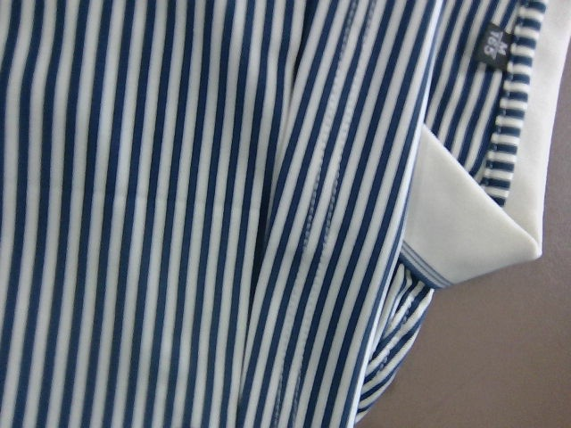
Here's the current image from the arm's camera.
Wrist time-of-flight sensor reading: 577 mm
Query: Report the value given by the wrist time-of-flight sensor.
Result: 577 mm
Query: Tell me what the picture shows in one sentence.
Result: The picture shows a close-up of a folded blue and white striped shirt with a white collar on a brownish-grey surface.
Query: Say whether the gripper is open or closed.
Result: The gripper isn't visible.
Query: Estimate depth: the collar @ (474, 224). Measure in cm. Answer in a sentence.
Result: The estimated depth of the collar @ (474, 224) from the camera is 14.9 cm.
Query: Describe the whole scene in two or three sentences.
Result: A navy and white striped garment with a white collar lies on a plain brownish-grey surface, filling most of the view. The collar is on the right, where a small dark size label is visible inside the neck. The fabric is folded over, with lines of stitching running along the fold.
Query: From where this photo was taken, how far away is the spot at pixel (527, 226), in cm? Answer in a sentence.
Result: Looking through the camera, the spot at pixel (527, 226) is about 15.7 cm away.
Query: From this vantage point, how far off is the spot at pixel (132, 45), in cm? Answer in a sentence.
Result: The spot at pixel (132, 45) lies at roughly 12.5 cm from the camera.
